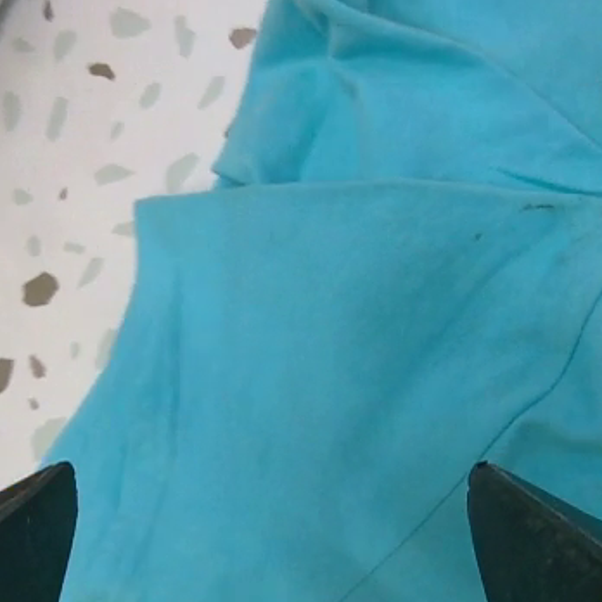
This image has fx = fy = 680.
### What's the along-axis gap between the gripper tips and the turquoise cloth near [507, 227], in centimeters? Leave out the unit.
9

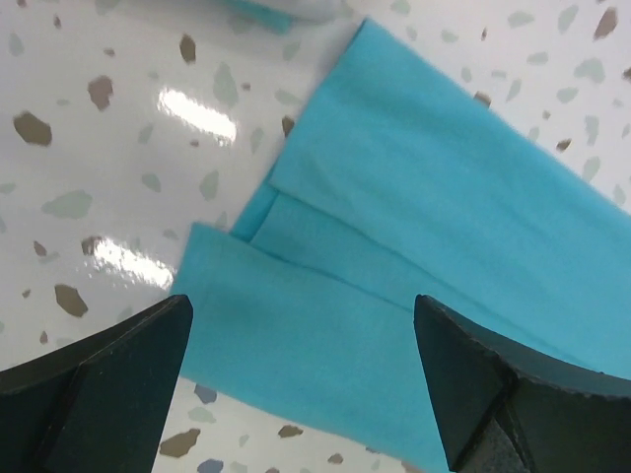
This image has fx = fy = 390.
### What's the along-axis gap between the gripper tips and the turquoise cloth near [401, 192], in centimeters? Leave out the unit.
10

